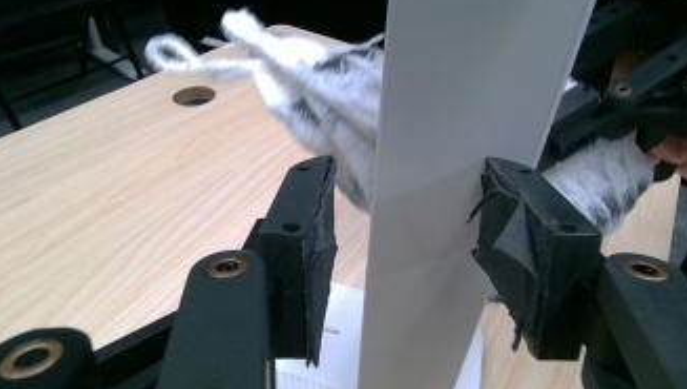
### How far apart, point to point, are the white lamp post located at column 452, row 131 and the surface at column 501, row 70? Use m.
0.016 m

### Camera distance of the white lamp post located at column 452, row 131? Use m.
0.099 m

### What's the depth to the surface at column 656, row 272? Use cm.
6.6 cm

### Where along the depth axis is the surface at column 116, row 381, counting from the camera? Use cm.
6.5 cm

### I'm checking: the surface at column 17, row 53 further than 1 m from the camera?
Yes

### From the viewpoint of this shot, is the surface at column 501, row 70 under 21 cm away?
Yes

